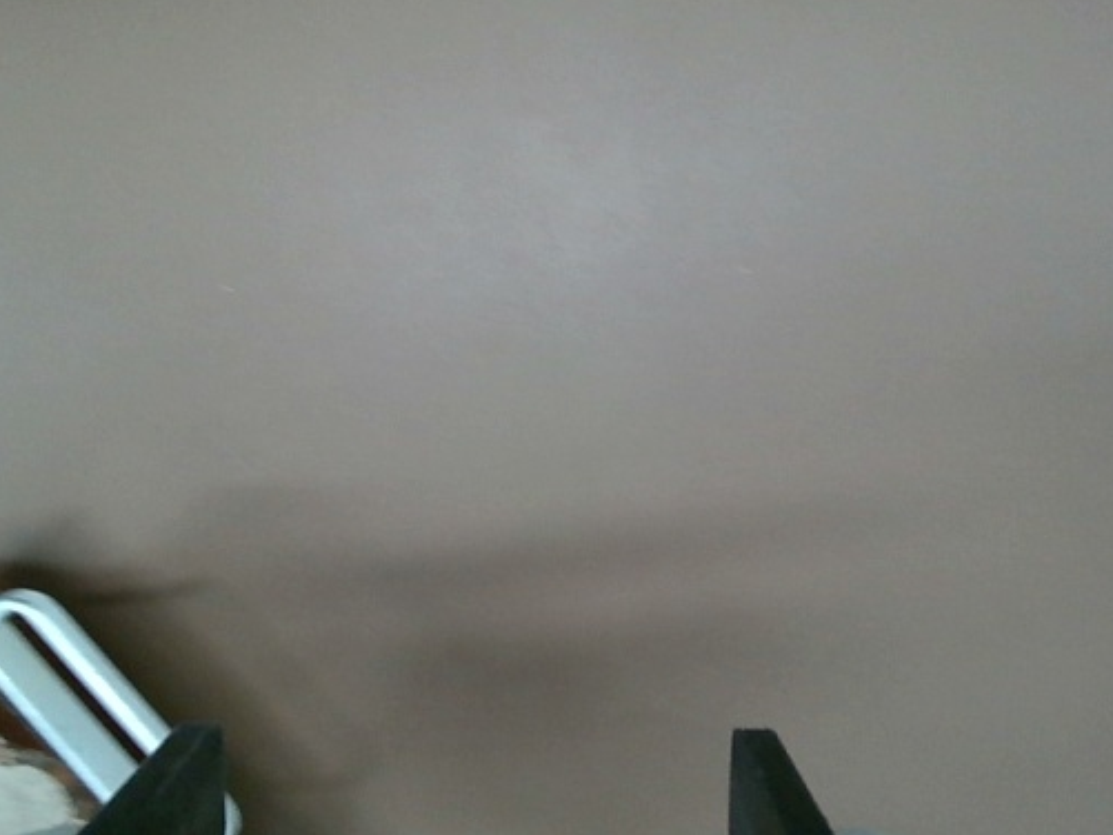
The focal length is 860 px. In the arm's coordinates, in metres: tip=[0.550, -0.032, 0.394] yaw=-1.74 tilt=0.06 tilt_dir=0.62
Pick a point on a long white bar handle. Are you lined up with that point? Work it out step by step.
Long white bar handle: at (54, 691)
Where the gripper would land: (540, 435)
Offset right in the picture ≈ -0.222 m
Offset up in the picture ≈ -0.100 m
Picture right, in the arm's axes = (cos(yaw), sin(yaw)) = (cos(-1.74), sin(-1.74)) = (-0.168, -0.986)
Picture up, in the arm's axes = (-sin(yaw), cos(yaw)) = (0.986, -0.168)
Move = offset right × picture right + offset up × picture up = -0.222 × (-0.168, -0.986) + (-0.100) × (0.986, -0.168) = (-0.061, 0.236) m
New position = tip + move = (0.550, -0.032) + (-0.061, 0.236) = (0.489, 0.204) m
Length of the move = √((-0.061)² + 0.236²) = 0.244 m
Lined up (within 0.02 m)? 0.244 ≥ 0.02, so no
